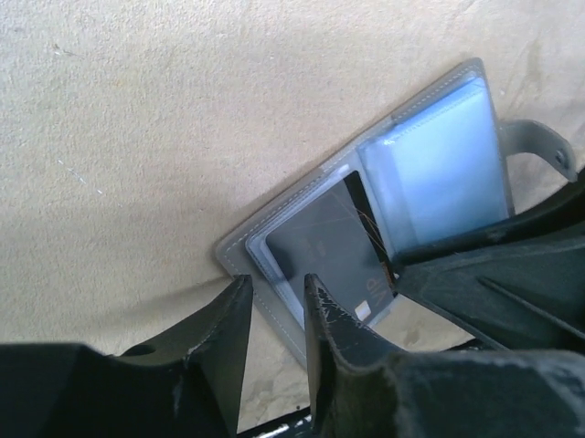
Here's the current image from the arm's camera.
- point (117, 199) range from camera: 13 centimeters.
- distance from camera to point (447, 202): 18 centimeters.
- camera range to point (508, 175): 22 centimeters.
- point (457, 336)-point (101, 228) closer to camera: Point (101, 228).
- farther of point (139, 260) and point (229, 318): Point (139, 260).
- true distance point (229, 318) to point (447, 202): 14 centimeters.
